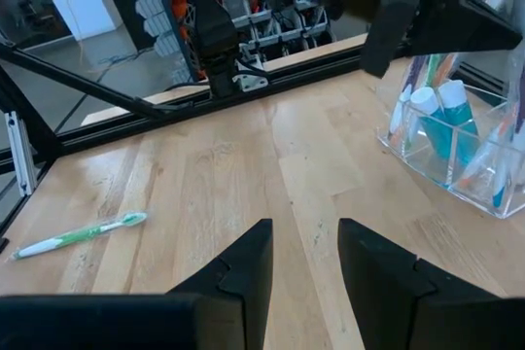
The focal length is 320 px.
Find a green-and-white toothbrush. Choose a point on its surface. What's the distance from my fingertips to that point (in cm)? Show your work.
Where the fingertips would meet: pixel (305, 230), depth ≈ 10.9 cm
Green-and-white toothbrush: pixel (82, 234), depth ≈ 40.5 cm
Forward = object depth - fingertip depth = 40.5 - 10.9 = 29.6 cm
Right of the fingertips ≈ -26.1 cm
Down from the fingertips ≈ 5.7 cm
Distance = √(forward² + right² + down²) = √(29.6² + (-26.1)² + 5.7²) = 39.9 cm
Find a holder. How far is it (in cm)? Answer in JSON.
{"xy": [440, 147], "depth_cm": 32.5}
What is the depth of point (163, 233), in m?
0.38
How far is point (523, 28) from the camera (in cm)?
23.1
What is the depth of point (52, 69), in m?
0.52
